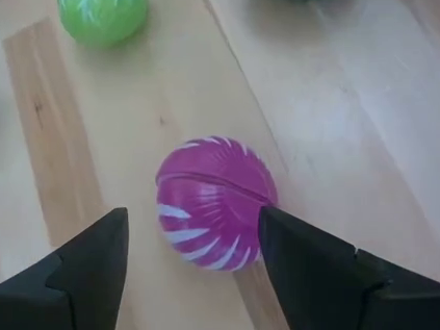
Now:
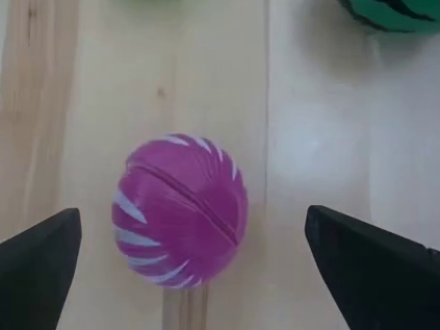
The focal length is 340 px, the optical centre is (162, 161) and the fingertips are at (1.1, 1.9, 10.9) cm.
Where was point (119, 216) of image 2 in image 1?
[166, 223]
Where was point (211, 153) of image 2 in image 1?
[220, 144]
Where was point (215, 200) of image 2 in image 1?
[240, 177]
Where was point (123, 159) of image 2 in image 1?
[153, 180]
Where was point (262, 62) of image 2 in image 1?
[232, 62]
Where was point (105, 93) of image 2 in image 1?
[118, 140]
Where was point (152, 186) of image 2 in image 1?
[184, 187]
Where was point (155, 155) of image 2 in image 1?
[177, 163]
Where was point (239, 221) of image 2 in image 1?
[268, 188]
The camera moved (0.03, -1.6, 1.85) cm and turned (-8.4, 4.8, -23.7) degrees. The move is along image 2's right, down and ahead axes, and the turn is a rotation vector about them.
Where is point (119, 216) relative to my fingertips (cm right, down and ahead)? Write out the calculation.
Same point in image 1: (166, 223)
Lens distortion: small
Corrected for the turn = (166, 223) rotated by (8.4, -4.8, 23.7) degrees = (123, 165)
Shift in y = 165 − 216 = -51 px
Pixels from centre = 165 − 161 = 4 px
Depth = (focal length × move down − pixels from centre × move ahead) / shift = (340 × (-1.6) − 4 × 1.85) / (-51) = (-544 − 7.4) / (-51) = -551.4 / (-51) = 10.8 cm
Right of the camera = (x − centre x) × depth / focal length = (119 − 162) × 10.8 / 340 = -1.4 cm
Down from the camera = (y − centre y) × depth / focal length = (216 − 161) × 10.8 / 340 = 1.7 cm
Offset = (right, down, depth) − fingertips = (-1.4, 1.7, 10.8) − (1.1, 1.9, 10.9) = (-2.5, -0.2, -0.1) cm
Would closing now pinch that exact spot? maybe
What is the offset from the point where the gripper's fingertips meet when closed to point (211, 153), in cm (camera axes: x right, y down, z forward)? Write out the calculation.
Same point in image 1: (220, 144)
Lens distortion: small
Corrected for the turn = (220, 144) rotated by (8.4, -4.8, 23.7) degrees = (204, 114)
Shift in y = 114 − 153 = -39 px
Pixels from centre = 114 − 161 = -47 px
Depth = (focal length × move down − pixels from centre × move ahead) / shift = (340 × (-1.6) − (-47) × 1.85) / (-39) = (-544 − (-86.95)) / (-39) = -457.05 / (-39) = 11.7 cm
Right of the camera = (x − centre x) × depth / focal length = (211 − 162) × 11.7 / 340 = 1.7 cm
Down from the camera = (y − centre y) × depth / focal length = (153 − 161) × 11.7 / 340 = -0.3 cm
Offset = (right, down, depth) − fingertips = (1.7, -0.3, 11.7) − (1.1, 1.9, 10.9) = (0.6, -2.2, 0.8) cm
Would closing now pinch that exact spot? maybe
